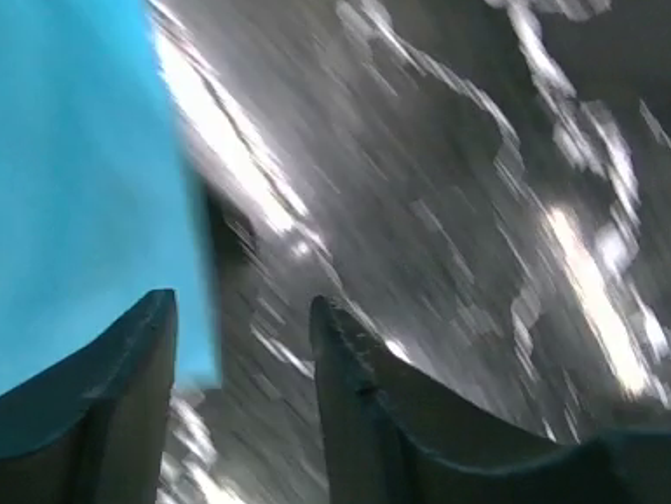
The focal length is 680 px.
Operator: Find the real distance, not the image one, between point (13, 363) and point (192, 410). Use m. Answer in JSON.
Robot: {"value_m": 0.049}
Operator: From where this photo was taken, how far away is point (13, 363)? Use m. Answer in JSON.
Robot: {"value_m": 0.152}
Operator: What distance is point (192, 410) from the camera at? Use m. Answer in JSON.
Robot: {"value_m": 0.179}
